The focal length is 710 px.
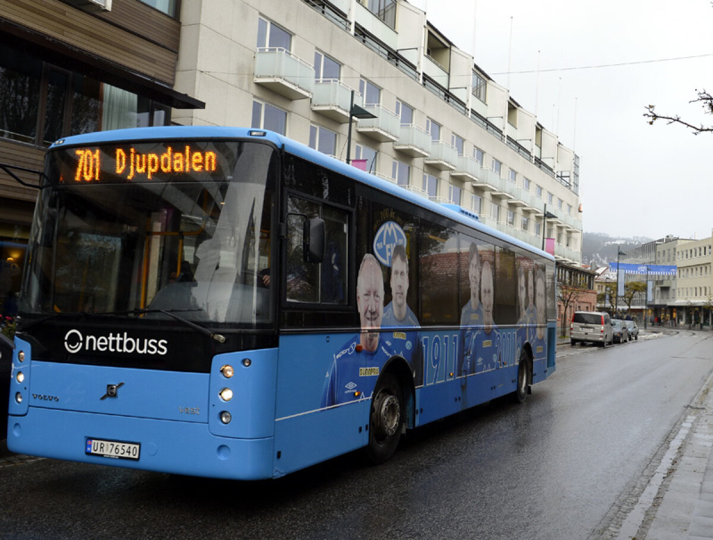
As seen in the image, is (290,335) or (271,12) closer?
(290,335)

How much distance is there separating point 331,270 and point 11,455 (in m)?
4.26

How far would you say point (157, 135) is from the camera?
574cm

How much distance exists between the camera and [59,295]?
5.77 metres

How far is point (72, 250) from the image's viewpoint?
5770 millimetres

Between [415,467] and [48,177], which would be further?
[415,467]

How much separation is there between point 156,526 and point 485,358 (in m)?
6.51

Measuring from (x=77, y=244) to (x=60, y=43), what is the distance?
12614 millimetres

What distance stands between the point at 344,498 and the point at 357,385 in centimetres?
107

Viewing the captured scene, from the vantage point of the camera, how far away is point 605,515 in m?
6.05

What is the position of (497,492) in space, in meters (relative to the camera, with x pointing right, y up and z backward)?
(1.33, -2.09, -6.67)

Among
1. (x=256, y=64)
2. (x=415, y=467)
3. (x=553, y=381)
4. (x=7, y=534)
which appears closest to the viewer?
(x=7, y=534)

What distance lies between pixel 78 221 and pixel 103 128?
46.4 feet

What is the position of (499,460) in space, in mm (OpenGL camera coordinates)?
(1631, -2174, -8086)

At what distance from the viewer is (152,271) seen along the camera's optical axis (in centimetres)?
549

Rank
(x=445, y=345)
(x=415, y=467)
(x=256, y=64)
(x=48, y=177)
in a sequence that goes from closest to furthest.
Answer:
(x=48, y=177) → (x=415, y=467) → (x=445, y=345) → (x=256, y=64)

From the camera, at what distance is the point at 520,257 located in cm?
1270

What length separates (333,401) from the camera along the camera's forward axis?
20.7ft

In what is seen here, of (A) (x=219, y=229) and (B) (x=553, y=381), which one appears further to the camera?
(B) (x=553, y=381)

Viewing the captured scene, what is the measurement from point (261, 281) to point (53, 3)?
49.0 feet

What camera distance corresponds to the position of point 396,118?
1331 inches

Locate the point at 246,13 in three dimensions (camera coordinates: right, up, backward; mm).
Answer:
(-3772, 8822, -24375)

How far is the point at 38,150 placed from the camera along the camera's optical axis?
16969 millimetres
